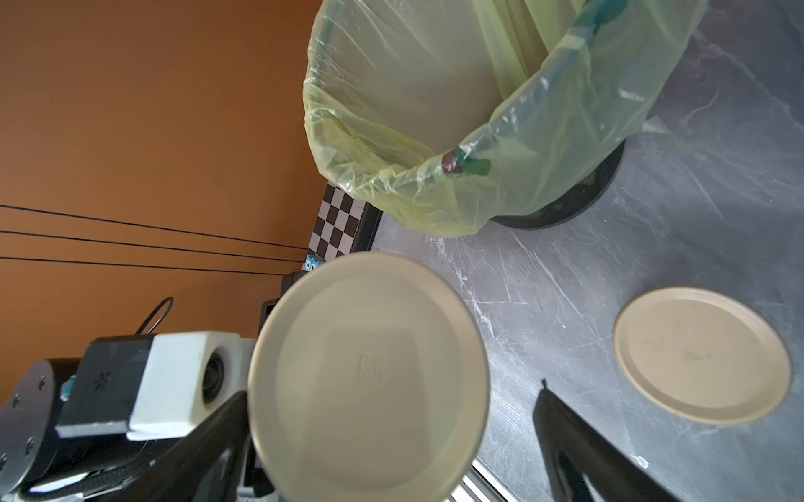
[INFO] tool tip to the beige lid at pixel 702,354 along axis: 7.4 cm
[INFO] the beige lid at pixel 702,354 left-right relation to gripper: right
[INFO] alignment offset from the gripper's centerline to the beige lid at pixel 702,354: right: 20.1 cm, down: 5.5 cm
